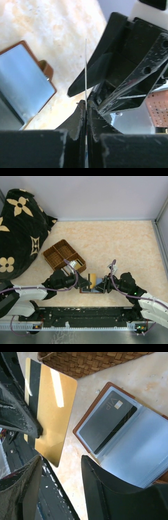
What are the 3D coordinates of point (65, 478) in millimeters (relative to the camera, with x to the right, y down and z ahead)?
(-34, 75, 265)

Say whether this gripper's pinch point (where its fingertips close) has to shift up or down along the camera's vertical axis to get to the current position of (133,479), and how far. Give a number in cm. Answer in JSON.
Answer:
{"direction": "down", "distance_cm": 2.9}

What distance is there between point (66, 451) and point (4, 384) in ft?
0.56

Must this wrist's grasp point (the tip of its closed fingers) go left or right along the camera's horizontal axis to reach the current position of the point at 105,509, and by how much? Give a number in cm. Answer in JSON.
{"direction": "right", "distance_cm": 3.1}

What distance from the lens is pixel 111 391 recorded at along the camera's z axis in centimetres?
23.3

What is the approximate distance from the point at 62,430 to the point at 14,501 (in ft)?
0.22

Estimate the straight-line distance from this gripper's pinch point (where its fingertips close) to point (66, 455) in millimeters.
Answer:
130

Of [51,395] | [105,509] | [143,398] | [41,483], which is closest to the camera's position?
[105,509]

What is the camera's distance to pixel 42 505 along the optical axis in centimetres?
28.3

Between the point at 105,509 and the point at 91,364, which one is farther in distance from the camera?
the point at 91,364

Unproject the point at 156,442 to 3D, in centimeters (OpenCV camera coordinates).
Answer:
(8.0, 0.7, 17.8)

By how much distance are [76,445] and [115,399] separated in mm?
100

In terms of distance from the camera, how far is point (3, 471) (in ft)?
1.32

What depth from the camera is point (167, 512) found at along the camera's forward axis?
34mm

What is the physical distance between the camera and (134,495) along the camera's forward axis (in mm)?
45

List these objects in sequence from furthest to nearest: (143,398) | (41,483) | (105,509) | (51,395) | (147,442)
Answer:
(41,483) → (143,398) → (147,442) → (51,395) → (105,509)

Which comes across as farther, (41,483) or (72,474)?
(41,483)

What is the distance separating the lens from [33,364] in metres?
0.11

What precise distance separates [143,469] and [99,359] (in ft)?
0.57

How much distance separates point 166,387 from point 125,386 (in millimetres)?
55

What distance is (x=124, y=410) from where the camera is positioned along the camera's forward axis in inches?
8.33

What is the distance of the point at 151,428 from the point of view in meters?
0.18

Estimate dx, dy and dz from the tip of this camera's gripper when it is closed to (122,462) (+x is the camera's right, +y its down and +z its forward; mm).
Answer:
(69, 12, 50)

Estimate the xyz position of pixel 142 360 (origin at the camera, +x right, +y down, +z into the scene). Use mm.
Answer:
(82, -108, 225)

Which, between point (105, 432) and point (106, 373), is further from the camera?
point (106, 373)

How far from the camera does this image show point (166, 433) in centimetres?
17.4
